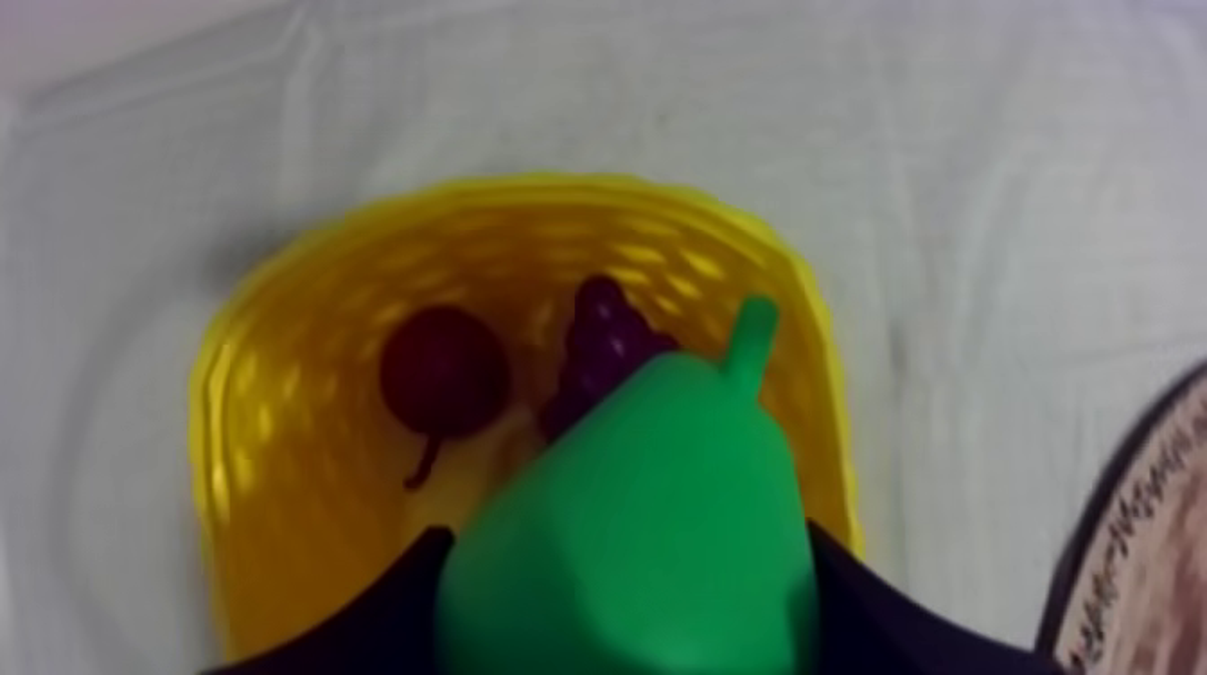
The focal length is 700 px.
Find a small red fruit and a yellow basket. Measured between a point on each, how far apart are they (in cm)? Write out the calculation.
Small red fruit: at (444, 368), depth ≈ 26.6 cm
Yellow basket: at (232, 449), depth ≈ 21.0 cm
Gap in the image plane ≈ 6.9 cm
Depth gap = 26.6 - 21.0 = 5.6 cm
Total distance = √(gap in the image plane² + depth gap²) = √(6.9² + 5.6²) = 8.9 cm
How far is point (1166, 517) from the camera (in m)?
0.282
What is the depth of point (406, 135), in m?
0.321
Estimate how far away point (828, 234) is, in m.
0.309
